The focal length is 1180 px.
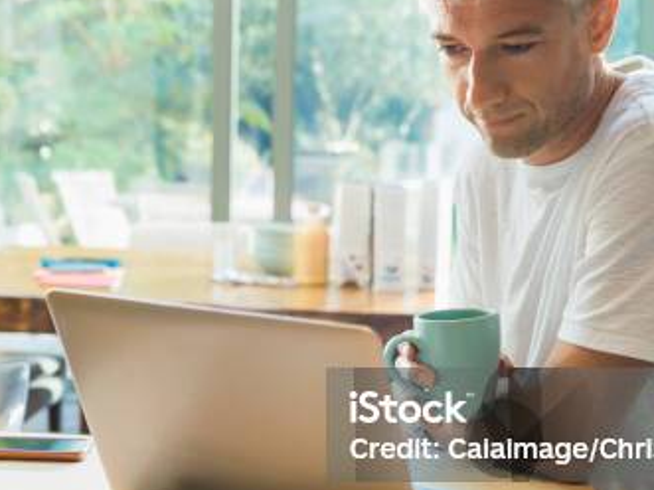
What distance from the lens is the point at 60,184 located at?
16.9ft

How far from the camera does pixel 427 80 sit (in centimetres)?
518

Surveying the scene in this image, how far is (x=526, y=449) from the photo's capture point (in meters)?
1.19

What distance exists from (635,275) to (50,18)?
177 inches

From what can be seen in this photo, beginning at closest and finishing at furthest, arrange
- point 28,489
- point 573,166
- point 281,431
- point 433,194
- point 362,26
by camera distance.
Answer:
point 281,431
point 28,489
point 573,166
point 433,194
point 362,26

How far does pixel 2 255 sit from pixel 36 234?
7.40ft

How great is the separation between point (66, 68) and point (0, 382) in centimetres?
337

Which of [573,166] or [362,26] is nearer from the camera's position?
[573,166]

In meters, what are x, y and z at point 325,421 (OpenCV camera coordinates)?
(0.00, 0.12, 0.80)

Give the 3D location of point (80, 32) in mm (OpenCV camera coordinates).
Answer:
(-1118, -963, 5292)

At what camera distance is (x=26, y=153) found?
17.7 feet

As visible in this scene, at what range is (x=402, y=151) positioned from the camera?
523 cm

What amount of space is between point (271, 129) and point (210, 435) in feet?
14.3

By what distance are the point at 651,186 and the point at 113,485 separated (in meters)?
0.63

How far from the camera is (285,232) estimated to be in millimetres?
2917

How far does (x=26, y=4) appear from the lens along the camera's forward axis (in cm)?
532

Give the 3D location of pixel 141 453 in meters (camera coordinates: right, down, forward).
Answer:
(-0.15, 0.17, 0.95)

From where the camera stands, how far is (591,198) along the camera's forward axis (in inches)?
52.0

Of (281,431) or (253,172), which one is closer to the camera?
(281,431)

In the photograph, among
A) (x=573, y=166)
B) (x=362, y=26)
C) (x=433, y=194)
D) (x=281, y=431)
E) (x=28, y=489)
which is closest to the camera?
(x=281, y=431)

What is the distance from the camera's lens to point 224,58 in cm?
514

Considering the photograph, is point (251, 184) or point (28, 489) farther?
point (251, 184)

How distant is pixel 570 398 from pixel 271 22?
408 cm
